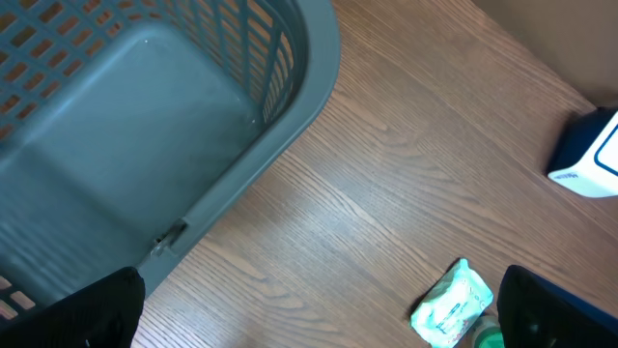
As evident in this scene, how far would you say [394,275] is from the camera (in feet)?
1.532

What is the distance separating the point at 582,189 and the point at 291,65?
1.685 ft

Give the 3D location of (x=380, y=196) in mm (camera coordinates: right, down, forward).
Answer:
(104, 32, 471)

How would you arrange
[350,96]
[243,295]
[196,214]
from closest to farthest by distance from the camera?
1. [196,214]
2. [243,295]
3. [350,96]

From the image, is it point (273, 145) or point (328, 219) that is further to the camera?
point (328, 219)

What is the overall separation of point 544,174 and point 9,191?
0.779 m

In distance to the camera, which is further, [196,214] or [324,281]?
[324,281]

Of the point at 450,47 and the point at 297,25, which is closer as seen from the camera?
the point at 297,25

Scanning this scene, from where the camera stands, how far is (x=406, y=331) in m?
0.465

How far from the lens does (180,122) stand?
436 mm

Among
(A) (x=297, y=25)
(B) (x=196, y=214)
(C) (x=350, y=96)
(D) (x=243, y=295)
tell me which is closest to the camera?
(B) (x=196, y=214)

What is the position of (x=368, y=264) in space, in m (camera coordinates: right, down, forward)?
(0.084, 0.131, 0.463)

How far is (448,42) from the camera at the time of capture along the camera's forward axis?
497 mm

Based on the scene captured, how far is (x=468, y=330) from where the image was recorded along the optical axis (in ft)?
1.511

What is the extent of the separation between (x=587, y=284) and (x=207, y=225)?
2.042 ft

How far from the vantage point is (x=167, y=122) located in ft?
1.423

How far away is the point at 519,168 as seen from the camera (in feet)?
1.641

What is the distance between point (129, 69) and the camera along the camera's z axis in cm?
43.1

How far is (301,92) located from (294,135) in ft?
0.085

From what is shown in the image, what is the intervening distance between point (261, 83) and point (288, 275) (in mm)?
265

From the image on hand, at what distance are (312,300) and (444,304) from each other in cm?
19.0

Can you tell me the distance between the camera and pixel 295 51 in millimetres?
211

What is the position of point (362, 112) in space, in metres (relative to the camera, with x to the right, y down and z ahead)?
(0.077, -0.095, 0.475)
